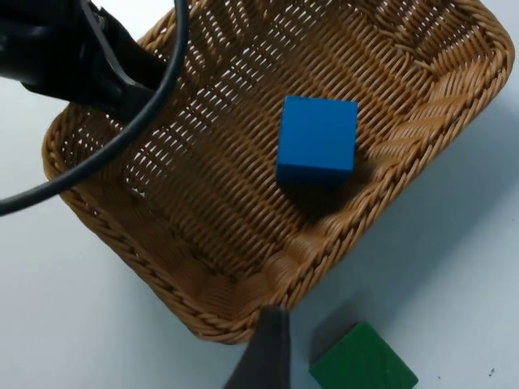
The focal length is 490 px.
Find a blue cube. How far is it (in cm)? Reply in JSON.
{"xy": [316, 140], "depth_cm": 33.2}
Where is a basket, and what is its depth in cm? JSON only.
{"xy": [244, 284], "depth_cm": 35.7}
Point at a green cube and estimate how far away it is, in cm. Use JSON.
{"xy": [362, 361], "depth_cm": 30.9}
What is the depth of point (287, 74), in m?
0.41
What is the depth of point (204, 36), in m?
0.38
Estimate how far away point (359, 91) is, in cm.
40.0
